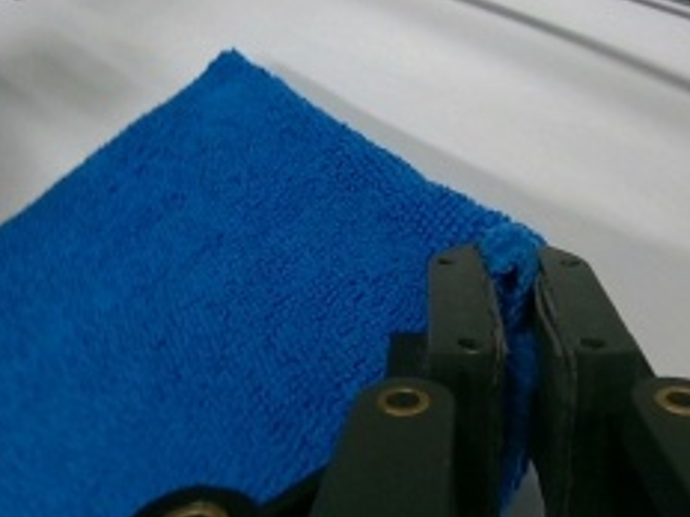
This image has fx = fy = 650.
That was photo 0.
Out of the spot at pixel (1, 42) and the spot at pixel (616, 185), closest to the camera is the spot at pixel (616, 185).
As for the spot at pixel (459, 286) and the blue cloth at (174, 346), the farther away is the blue cloth at (174, 346).
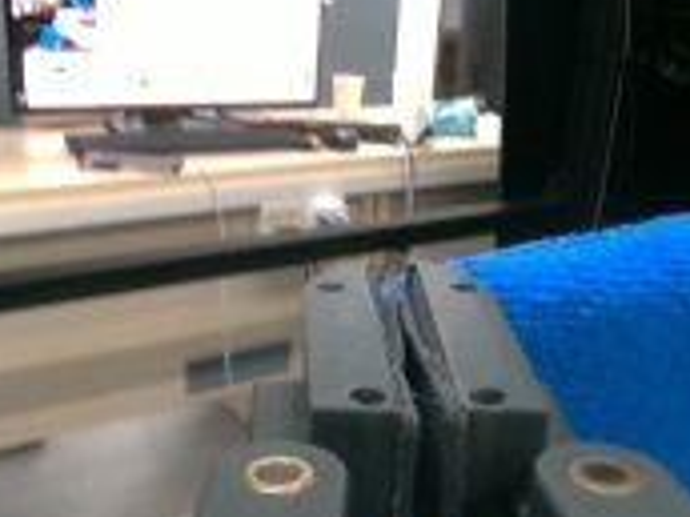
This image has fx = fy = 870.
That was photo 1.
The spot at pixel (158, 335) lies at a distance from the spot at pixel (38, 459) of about 68.0 cm.
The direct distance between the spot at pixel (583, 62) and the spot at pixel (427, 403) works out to 136.6 cm.
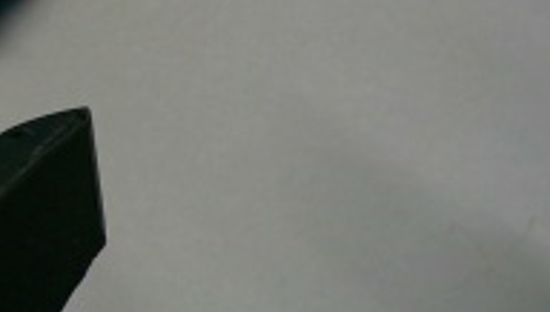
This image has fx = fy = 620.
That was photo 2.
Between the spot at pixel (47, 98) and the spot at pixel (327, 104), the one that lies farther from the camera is the spot at pixel (47, 98).
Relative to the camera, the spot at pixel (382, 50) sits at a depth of 17.4 cm.
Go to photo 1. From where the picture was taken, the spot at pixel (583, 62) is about 136.8 cm away.
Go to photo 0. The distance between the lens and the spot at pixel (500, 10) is 18.2 cm.
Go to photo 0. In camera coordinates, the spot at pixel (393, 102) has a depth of 18.0 cm.
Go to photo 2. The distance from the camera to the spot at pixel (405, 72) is 16.8 cm.
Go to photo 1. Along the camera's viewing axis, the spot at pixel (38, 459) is 190.0 cm out.
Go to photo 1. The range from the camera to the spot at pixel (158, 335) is 143.3 cm.
